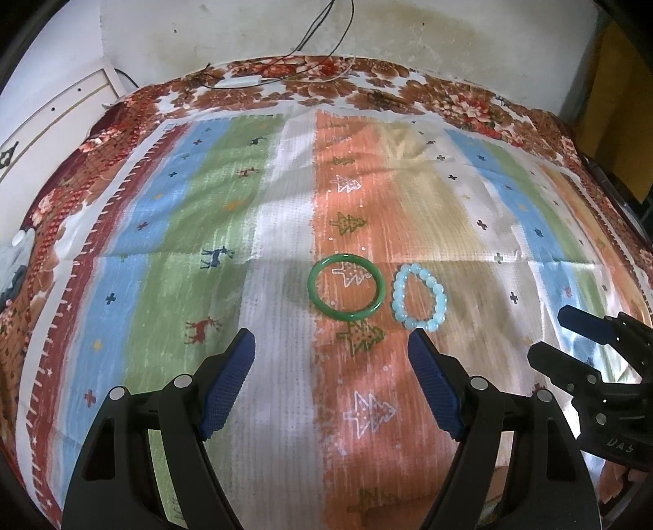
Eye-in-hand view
Checking: how far is the spot at (152, 283) from my camera right now?
A. 667 mm
B. 1170 mm
C. 217 mm
D. 380 mm
C

Compute the norm of the vector from the spot at (288, 349) to the spot at (351, 161).
A. 1285 mm
B. 617 mm
C. 296 mm
D. 2678 mm
C

I'd like to know which is nearer the camera: the spot at (125, 230) or the spot at (351, 161).
A. the spot at (125, 230)
B. the spot at (351, 161)
A

The spot at (197, 331) — depth?
A. 196 mm
B. 323 mm
A

The spot at (206, 96) is less than 900 mm from camera, true?
A. Yes
B. No
A

Give an estimate of the distance between the spot at (340, 475) and the spot at (152, 283).
A. 252 mm
B. 573 mm
C. 864 mm
D. 380 mm
A

How far is the spot at (340, 475) from me, looking through this camera?
A. 140 mm
B. 414 mm
C. 81 mm
D. 241 mm
A

What's the camera's distance to the spot at (288, 349)?
A. 95 mm
B. 137 mm
C. 197 mm
C

